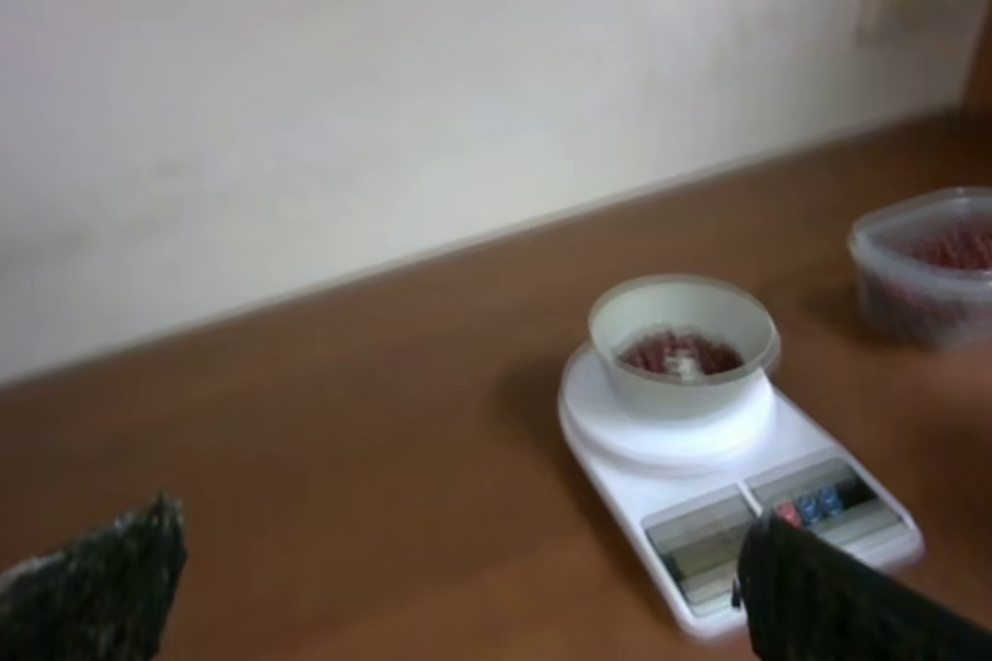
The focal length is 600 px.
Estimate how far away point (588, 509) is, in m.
0.399
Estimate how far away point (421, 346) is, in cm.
58.0
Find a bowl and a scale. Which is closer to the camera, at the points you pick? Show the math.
Bowl: at (693, 303), depth ≈ 44.5 cm
Scale: at (687, 476), depth ≈ 37.8 cm
Comparison: 37.8 < 44.5
Answer: scale
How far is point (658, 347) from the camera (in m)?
0.451
